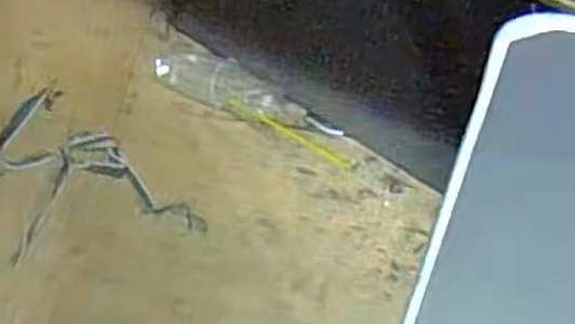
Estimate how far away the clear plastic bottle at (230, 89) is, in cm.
146.4
